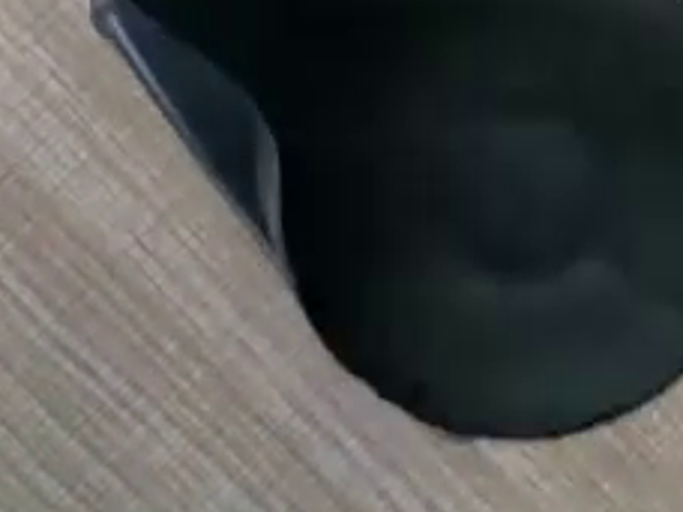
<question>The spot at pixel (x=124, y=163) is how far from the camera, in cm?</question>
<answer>About 19.1 cm.</answer>
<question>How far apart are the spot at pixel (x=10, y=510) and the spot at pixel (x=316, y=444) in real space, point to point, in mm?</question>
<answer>About 65 mm.</answer>
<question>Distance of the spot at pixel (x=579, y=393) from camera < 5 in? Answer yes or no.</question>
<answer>Yes</answer>
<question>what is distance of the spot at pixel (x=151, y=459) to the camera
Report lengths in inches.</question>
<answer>8.1 in, roughly.</answer>
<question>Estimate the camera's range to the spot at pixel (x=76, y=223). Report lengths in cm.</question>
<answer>Roughly 19.2 cm from the viewpoint.</answer>
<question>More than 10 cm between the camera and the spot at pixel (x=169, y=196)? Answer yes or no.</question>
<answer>Yes</answer>
